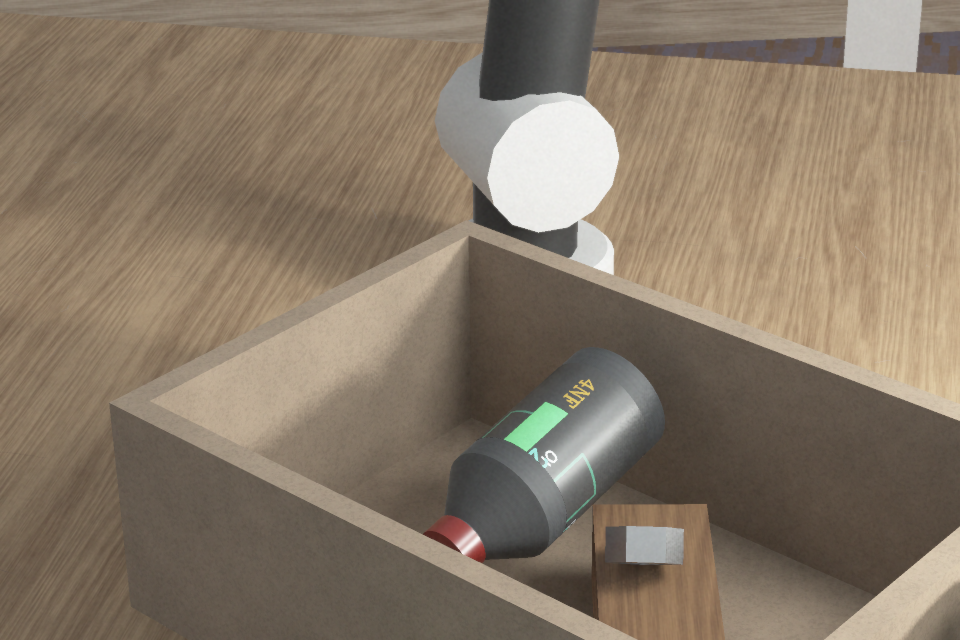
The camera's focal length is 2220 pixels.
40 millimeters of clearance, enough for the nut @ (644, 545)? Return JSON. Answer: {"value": true}
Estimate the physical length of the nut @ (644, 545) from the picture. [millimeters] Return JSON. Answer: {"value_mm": 37}
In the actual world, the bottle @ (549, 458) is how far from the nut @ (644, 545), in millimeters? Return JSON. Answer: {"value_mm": 70}
